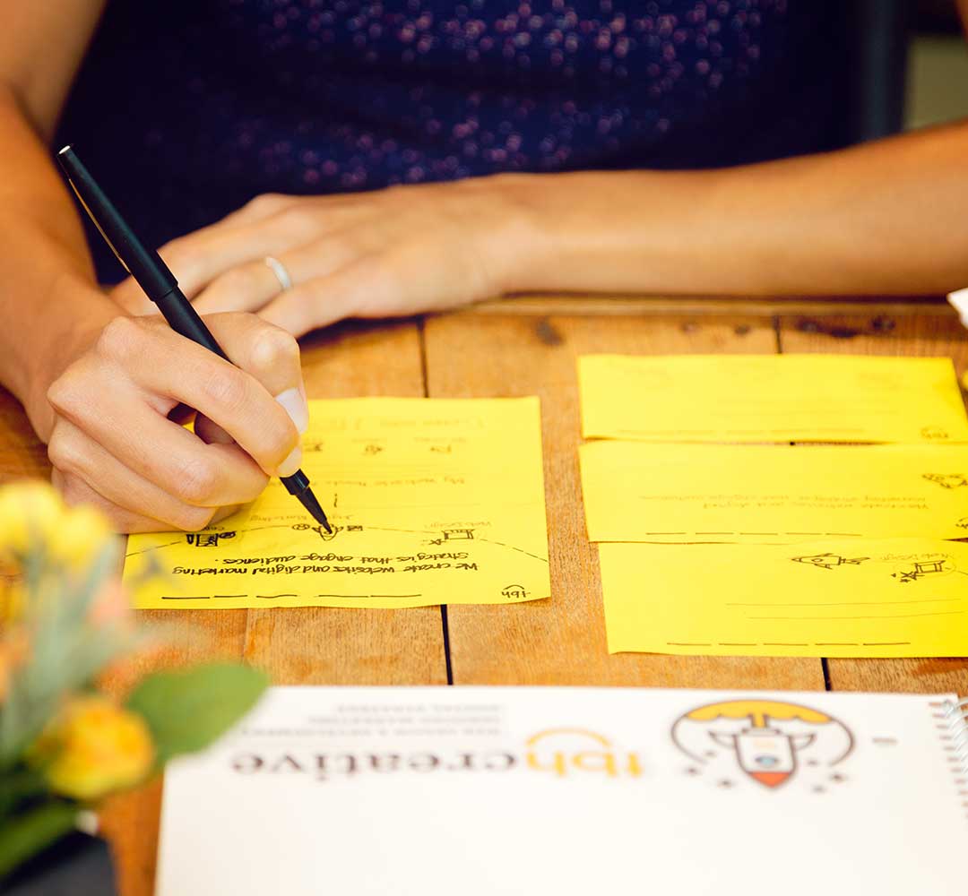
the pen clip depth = 49.0 centimetres
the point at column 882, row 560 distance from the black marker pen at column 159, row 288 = 23.1 centimetres
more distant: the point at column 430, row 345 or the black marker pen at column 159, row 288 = The point at column 430, row 345
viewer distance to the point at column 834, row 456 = 53.8 centimetres
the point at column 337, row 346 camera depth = 58.7 centimetres
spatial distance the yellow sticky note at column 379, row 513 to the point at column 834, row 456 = 15.0 centimetres
